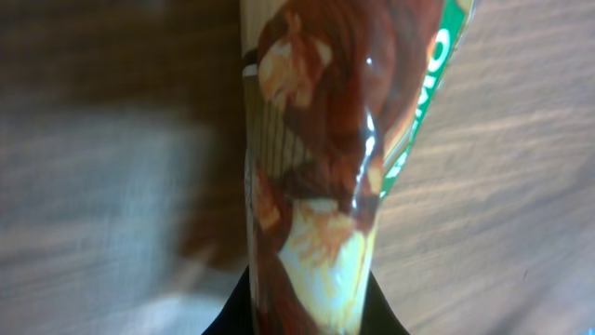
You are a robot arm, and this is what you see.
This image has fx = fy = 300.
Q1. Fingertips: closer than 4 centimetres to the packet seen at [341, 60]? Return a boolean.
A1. False

